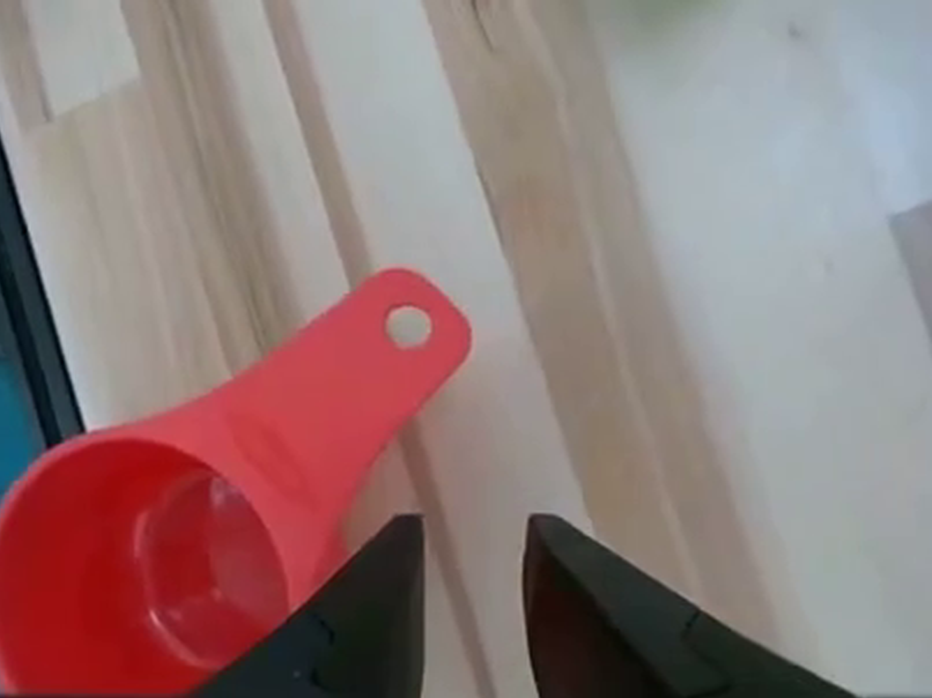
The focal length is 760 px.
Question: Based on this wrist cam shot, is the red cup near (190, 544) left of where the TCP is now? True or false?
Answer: True.

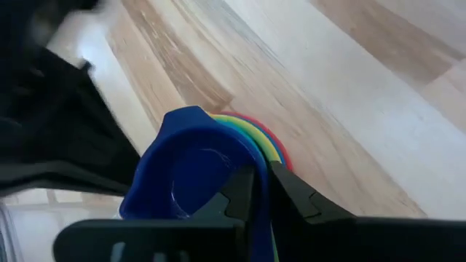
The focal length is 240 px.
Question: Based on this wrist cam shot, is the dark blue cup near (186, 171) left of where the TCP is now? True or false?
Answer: True.

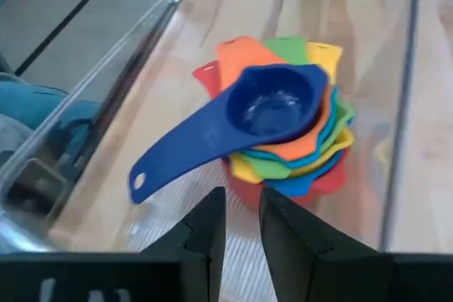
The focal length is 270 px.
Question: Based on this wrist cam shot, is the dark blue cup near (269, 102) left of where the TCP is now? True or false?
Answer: False.

